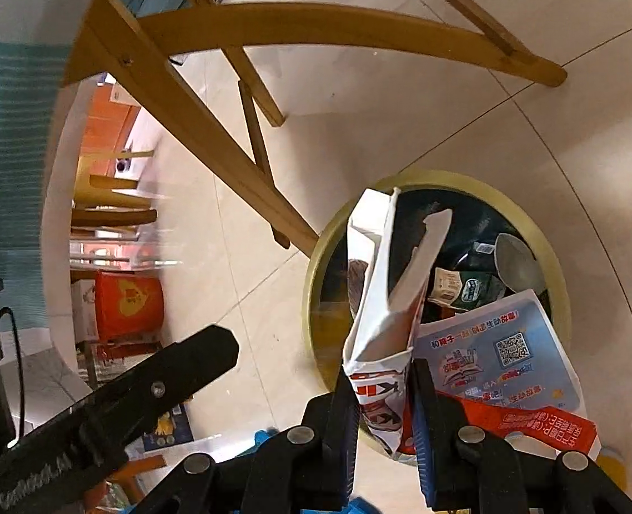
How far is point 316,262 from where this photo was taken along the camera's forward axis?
328 millimetres

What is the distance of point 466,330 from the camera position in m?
0.13

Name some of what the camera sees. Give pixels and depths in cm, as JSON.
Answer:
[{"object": "red box", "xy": [129, 306], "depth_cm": 125.5}, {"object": "bin", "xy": [541, 249], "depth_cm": 19.3}]

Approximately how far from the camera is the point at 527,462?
6.0cm

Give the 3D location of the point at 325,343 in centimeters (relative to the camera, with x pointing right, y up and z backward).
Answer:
(0.8, -8.7, -33.9)

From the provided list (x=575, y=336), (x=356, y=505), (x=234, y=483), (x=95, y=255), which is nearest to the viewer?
(x=234, y=483)

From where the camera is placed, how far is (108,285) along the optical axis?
123.2cm

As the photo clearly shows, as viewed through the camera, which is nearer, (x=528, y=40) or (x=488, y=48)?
(x=488, y=48)

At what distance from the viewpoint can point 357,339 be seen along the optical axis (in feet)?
0.29

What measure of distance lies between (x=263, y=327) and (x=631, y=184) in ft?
2.67

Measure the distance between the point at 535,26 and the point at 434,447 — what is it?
625 millimetres

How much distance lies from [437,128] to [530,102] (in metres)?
0.16

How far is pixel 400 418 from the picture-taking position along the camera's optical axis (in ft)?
0.33

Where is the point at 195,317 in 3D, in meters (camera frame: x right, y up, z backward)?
(-0.433, -0.200, -1.142)

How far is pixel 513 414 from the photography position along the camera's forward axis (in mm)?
97

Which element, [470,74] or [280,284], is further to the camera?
[280,284]

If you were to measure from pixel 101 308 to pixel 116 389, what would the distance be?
1379mm

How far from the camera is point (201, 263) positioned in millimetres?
1106
